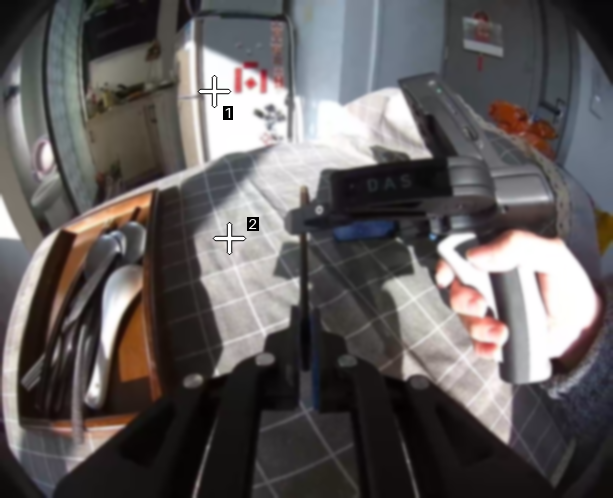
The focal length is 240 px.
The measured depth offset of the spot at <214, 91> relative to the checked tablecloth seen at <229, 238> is 40 cm.
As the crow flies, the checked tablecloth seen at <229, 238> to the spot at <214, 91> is 71 cm.
